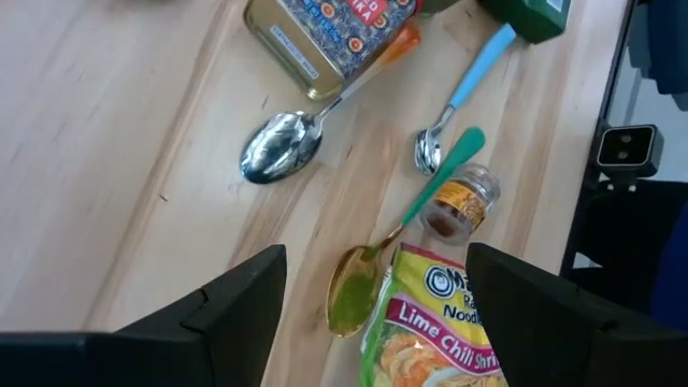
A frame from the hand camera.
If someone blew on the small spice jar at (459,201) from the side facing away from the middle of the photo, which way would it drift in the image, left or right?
Left.
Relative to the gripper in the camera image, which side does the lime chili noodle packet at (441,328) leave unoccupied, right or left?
Left.
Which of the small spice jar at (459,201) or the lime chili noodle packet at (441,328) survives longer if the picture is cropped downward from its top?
The lime chili noodle packet.
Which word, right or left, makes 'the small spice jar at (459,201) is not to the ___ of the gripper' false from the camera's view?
Right.
